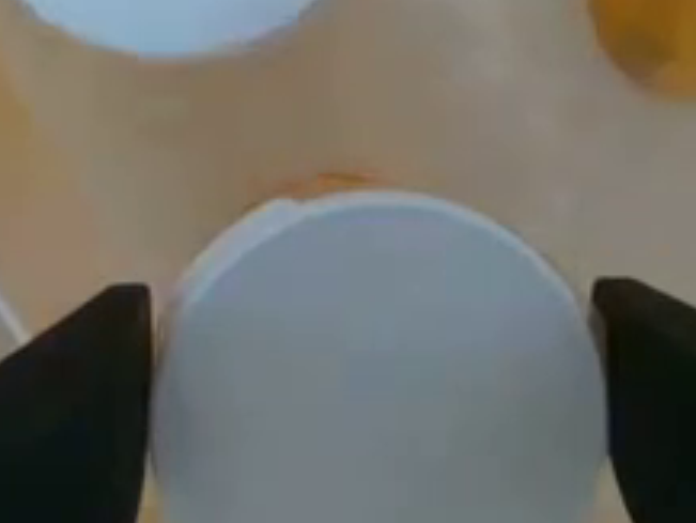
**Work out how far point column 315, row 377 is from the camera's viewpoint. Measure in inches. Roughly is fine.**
4in

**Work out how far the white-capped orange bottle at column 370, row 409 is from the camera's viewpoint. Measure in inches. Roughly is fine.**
4in

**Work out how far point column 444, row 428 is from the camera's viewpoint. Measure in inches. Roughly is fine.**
4in

